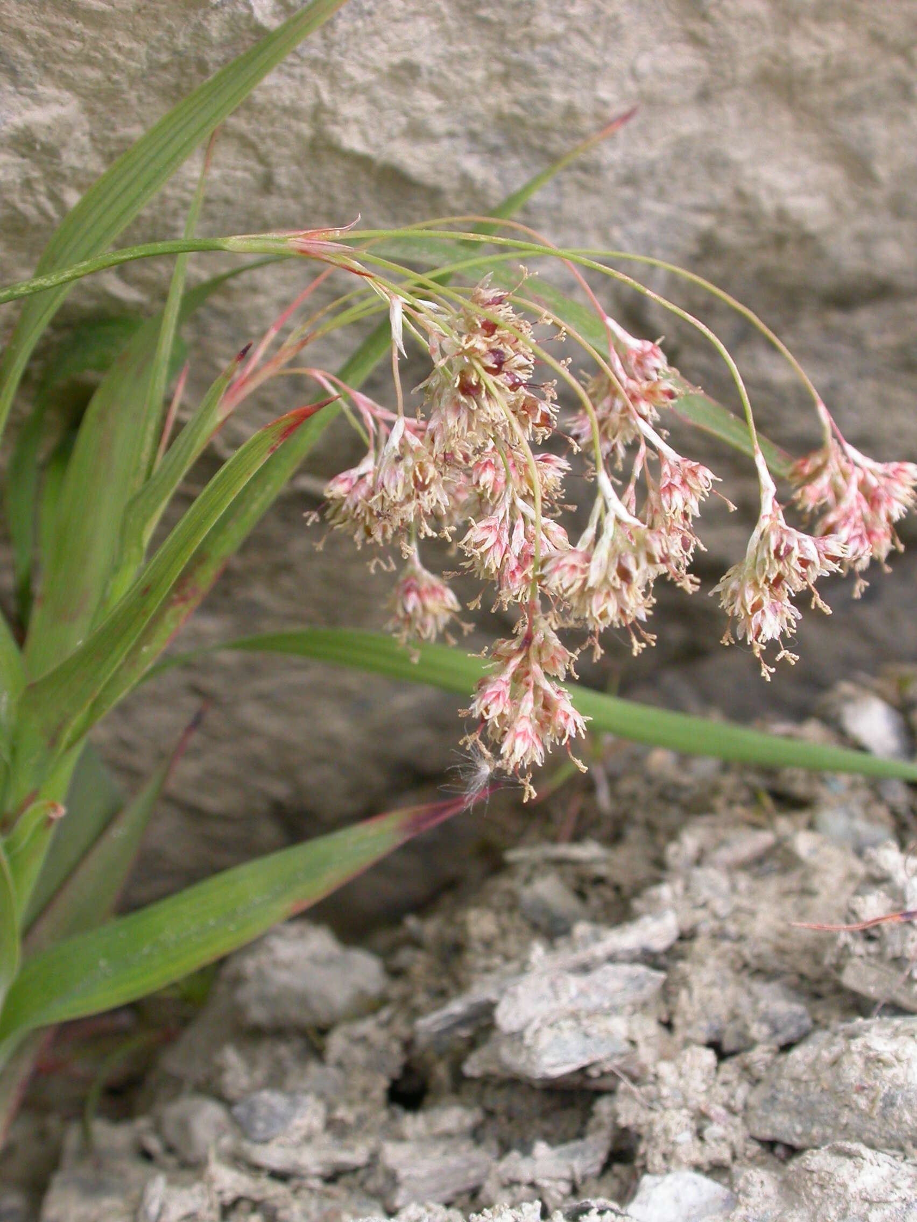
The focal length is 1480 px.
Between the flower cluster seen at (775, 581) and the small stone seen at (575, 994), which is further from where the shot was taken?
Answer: The small stone.
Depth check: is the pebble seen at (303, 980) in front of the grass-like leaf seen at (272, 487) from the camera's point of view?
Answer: No.
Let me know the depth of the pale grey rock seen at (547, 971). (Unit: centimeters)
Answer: 19.8 centimeters.
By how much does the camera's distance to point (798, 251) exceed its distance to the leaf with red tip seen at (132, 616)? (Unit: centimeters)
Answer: 6.5 centimeters.
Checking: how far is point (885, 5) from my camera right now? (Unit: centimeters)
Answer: 21.2 centimeters.
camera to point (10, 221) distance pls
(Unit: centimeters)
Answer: 19.3 centimeters.
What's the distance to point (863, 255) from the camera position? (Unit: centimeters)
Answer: 23.5 centimeters.
